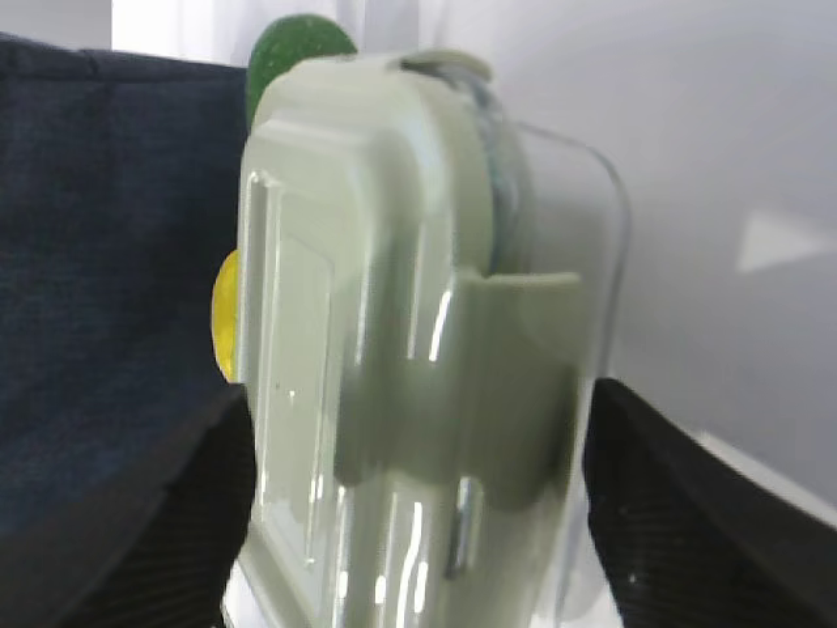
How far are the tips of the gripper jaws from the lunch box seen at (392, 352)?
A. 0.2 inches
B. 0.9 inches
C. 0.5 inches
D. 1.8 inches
B. 0.9 inches
